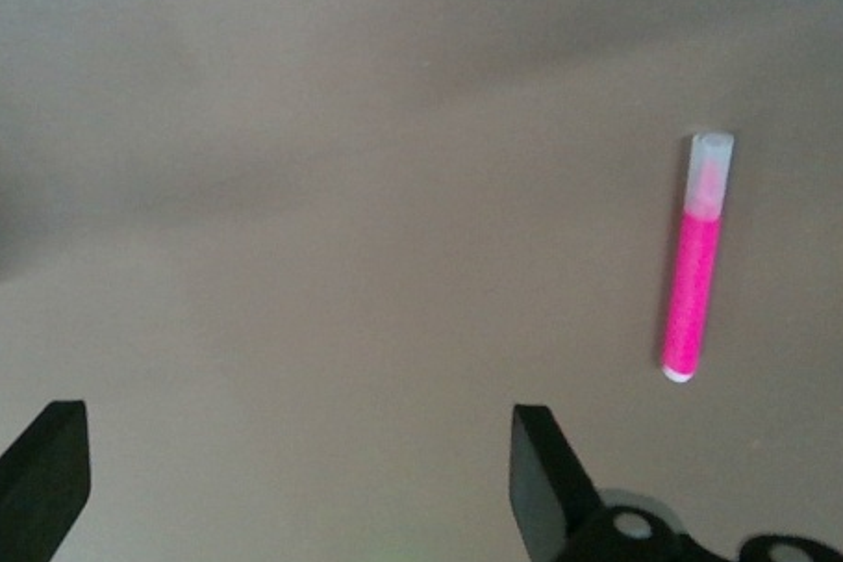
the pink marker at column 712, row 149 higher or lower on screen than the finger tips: higher
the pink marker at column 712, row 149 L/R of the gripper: right
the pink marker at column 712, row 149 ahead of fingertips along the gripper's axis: 14.0 cm
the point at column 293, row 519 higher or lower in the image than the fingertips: lower
